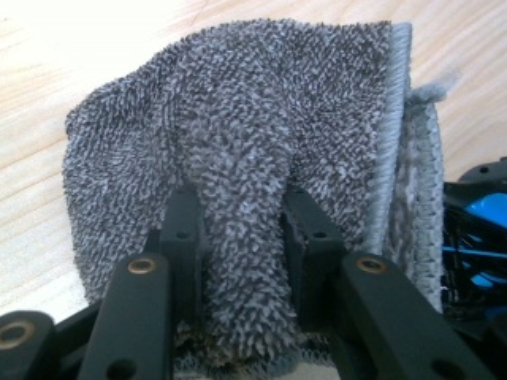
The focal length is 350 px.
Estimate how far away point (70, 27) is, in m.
0.177
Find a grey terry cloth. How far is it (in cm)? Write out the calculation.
Location: (270, 105)
Edges: (68, 199), (441, 199)
Apparent size = 441 - 68 = 373 px
Real size ≈ 10.3 cm
Distance from the camera = focal length * real size / apparent size = 350 * 10.3 / 373 = 9.7 cm
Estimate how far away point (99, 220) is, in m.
0.099
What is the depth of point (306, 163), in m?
0.090
